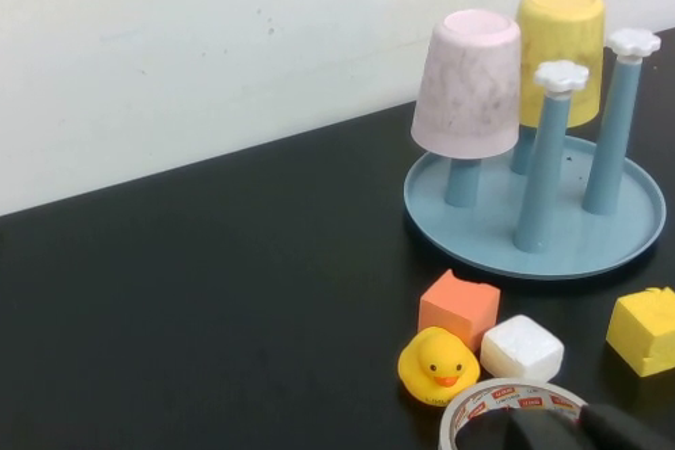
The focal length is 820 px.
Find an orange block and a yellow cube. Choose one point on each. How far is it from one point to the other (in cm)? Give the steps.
Orange block: pixel (460, 307), depth ≈ 52.0 cm
Yellow cube: pixel (647, 324), depth ≈ 49.4 cm
Difference across the image ≈ 10.4 cm
Depth difference = 52.0 − 49.4 = 2.6 cm
Straight-line distance = √(difference across the image² + depth difference²) = √(10.4² + 2.6²) = 10.7 cm
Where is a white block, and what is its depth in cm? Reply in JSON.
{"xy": [519, 350], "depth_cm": 49.9}
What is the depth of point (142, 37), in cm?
66.4
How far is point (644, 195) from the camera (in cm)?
65.4
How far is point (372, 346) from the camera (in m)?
0.54
